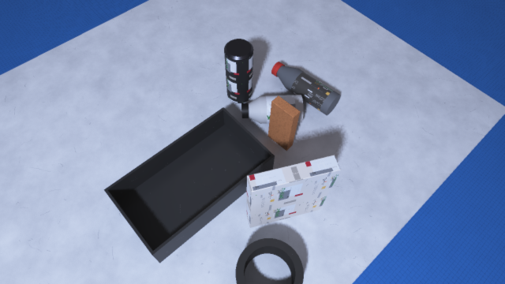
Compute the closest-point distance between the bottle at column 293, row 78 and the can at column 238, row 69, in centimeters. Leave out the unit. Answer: 5
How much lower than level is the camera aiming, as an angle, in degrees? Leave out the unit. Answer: 59
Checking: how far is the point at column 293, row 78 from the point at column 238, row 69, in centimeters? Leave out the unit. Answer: 13
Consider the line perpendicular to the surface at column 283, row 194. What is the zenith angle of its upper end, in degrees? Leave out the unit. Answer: 90
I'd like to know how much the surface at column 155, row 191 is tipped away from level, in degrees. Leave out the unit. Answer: 0
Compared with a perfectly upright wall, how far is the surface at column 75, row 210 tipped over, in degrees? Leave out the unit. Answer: 90
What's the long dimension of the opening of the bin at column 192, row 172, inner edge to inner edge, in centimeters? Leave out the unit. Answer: 24
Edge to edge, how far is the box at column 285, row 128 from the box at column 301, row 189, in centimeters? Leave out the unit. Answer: 10
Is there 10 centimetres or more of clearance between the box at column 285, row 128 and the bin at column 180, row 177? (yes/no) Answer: no
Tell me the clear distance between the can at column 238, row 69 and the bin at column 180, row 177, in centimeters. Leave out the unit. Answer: 5
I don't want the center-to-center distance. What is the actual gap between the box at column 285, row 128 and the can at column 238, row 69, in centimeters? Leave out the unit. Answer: 9
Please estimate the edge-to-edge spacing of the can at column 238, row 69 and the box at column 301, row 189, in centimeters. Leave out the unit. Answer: 23
